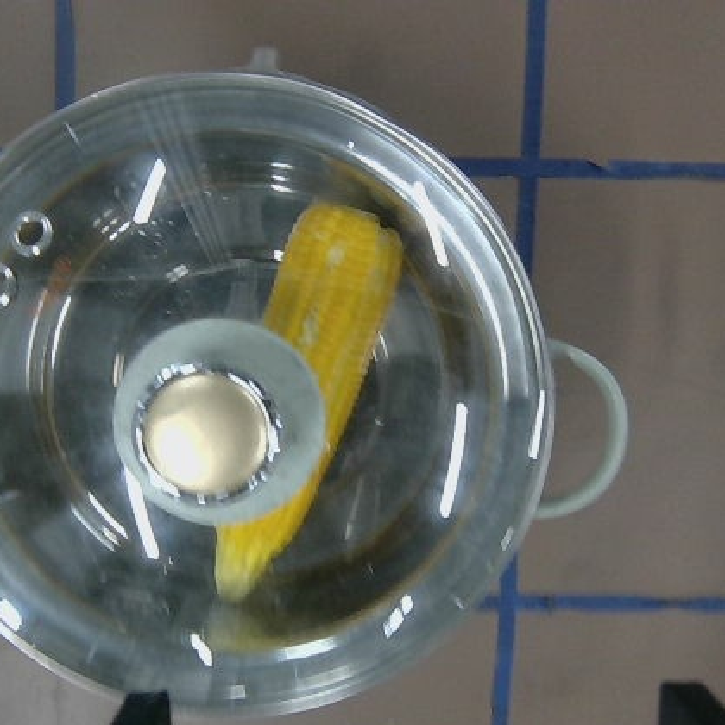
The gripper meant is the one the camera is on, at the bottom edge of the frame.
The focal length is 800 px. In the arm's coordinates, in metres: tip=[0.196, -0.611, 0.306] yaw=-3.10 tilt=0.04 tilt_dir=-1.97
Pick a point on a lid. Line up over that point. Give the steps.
Lid: at (226, 404)
Spot straight below the gripper: (369, 498)
Offset right in the picture ≈ -0.050 m
Offset up in the picture ≈ 0.054 m
Picture right, in the arm's axes = (cos(yaw), sin(yaw)) = (cos(-3.10), sin(-3.10)) = (-0.999, -0.042)
Picture up, in the arm's axes = (-sin(yaw), cos(yaw)) = (0.042, -0.999)
Move = offset right × picture right + offset up × picture up = -0.050 × (-0.999, -0.042) + 0.054 × (0.042, -0.999) = (0.052, -0.052) m
New position = tip + move = (0.196, -0.611) + (0.052, -0.052) = (0.248, -0.663) m
Distance to move = √(0.052² + (-0.052)²) = 0.074 m
Lined up before moving (within 0.02 m)? 0.074 ≥ 0.02, so no
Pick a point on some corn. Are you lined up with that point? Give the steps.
Corn: at (334, 292)
Spot straight below the gripper: (369, 498)
Offset right in the picture ≈ -0.015 m
Offset up in the picture ≈ 0.097 m
Picture right, in the arm's axes = (cos(yaw), sin(yaw)) = (cos(-3.10), sin(-3.10)) = (-0.999, -0.042)
Picture up, in the arm's axes = (-sin(yaw), cos(yaw)) = (0.042, -0.999)
Move = offset right × picture right + offset up × picture up = -0.015 × (-0.999, -0.042) + 0.097 × (0.042, -0.999) = (0.019, -0.096) m
New position = tip + move = (0.196, -0.611) + (0.019, -0.096) = (0.215, -0.707) m
Distance to move = √(0.019² + (-0.096)²) = 0.098 m
Lined up (within 0.02 m)? 0.098 ≥ 0.02, so no
